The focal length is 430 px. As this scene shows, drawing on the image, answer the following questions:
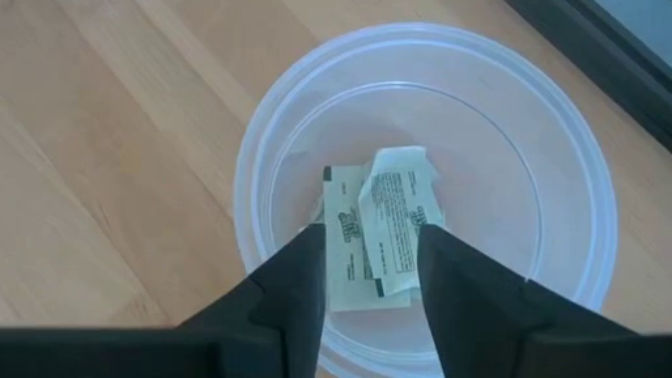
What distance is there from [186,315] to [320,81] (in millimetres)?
121

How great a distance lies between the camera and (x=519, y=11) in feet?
0.783

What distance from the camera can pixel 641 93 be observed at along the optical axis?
0.219m

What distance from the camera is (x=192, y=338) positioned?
3.4cm

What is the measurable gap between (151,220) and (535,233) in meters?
0.160

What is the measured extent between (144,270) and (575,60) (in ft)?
0.810

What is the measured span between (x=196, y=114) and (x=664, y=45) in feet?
0.837

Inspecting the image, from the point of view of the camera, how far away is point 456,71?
13.9cm

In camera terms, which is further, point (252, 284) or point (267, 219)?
point (267, 219)

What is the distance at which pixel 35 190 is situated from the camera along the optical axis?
0.631ft

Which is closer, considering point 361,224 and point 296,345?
point 296,345

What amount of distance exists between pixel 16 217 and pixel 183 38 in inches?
4.59

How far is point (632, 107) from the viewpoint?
0.225 metres

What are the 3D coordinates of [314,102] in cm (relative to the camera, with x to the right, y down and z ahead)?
(-0.7, -2.7, 13.2)

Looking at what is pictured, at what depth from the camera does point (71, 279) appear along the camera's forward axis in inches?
7.27

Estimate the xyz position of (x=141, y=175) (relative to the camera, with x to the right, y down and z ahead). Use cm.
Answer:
(-9.2, -0.6, 19.8)

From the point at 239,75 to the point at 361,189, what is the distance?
92 mm

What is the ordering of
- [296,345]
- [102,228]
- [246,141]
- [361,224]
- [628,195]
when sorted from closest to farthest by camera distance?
1. [296,345]
2. [246,141]
3. [361,224]
4. [102,228]
5. [628,195]

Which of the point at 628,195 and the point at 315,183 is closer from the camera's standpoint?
the point at 315,183

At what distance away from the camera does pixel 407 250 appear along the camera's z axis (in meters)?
0.166

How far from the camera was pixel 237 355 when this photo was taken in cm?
3.7

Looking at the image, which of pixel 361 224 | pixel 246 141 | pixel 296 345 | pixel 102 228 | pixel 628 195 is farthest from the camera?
pixel 628 195

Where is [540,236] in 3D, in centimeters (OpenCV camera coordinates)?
(6.2, 1.4, 12.8)
